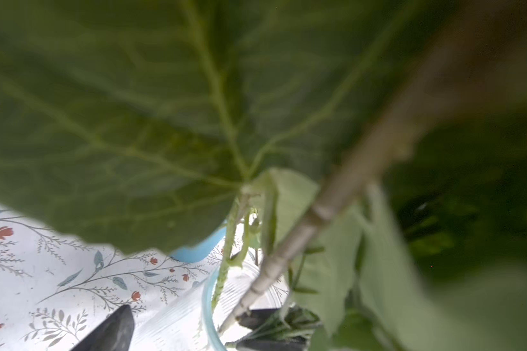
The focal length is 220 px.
Q: Work out how far left or right the leaf at (71, 278) is from the claw. Reply in plain English.
A: Roughly 20.3 centimeters to the left for the leaf at (71, 278).
Q: how much further does the gripper need to advance to be level with the leaf at (71, 278)
Reply in plain English.
A: It's 13.3 centimeters.
